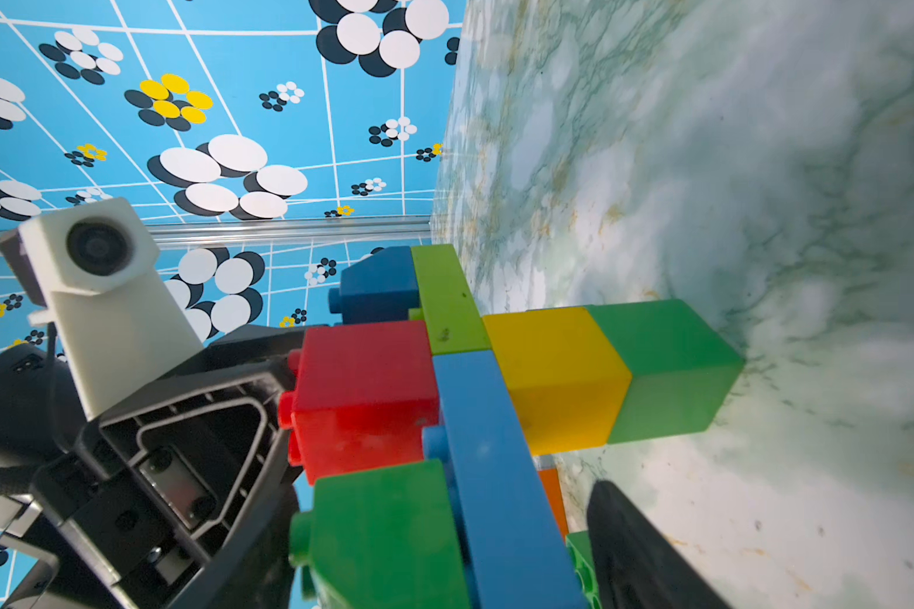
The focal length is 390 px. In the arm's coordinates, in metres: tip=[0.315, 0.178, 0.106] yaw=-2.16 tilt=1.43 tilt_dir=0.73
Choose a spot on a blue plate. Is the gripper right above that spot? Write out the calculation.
Blue plate: at (493, 473)
Where the gripper would land: (777, 469)
Offset right in the image ≈ 0.009 m (measured parallel to the ground, though from here the point appears left of the landing spot)
Offset up in the image ≈ 0.014 m
Image right, in the arm's axes = (cos(yaw), sin(yaw)) = (cos(-2.16), sin(-2.16)) = (-0.556, -0.831)
Image up, in the arm's axes = (-sin(yaw), cos(yaw)) = (0.831, -0.556)
Move = offset right × image right + offset up × image up = 0.009 × (-0.556, -0.831) + 0.014 × (0.831, -0.556) = (0.007, -0.015) m
Goal = tip + move = (0.315, 0.178) + (0.007, -0.015) = (0.322, 0.163) m
Distance to move = √(0.007² + (-0.015)²) = 0.017 m
Lined up (within 0.02 m)? 0.017 < 0.02, so yes
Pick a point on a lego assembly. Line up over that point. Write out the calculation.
Lego assembly: at (554, 377)
Where the gripper would land: (777, 469)
Offset right in the image ≈ -0.016 m
Offset up in the image ≈ 0.022 m
Image right, in the arm's axes = (cos(yaw), sin(yaw)) = (cos(-2.16), sin(-2.16)) = (-0.556, -0.831)
Image up, in the arm's axes = (-sin(yaw), cos(yaw)) = (0.831, -0.556)
Move = offset right × image right + offset up × image up = -0.016 × (-0.556, -0.831) + 0.022 × (0.831, -0.556) = (0.027, 0.001) m
Goal = tip + move = (0.315, 0.178) + (0.027, 0.001) = (0.342, 0.179) m
Distance to move = √(0.027² + 0.001²) = 0.027 m
Lined up before the move (within 0.02 m)? 0.027 ≥ 0.02, so no
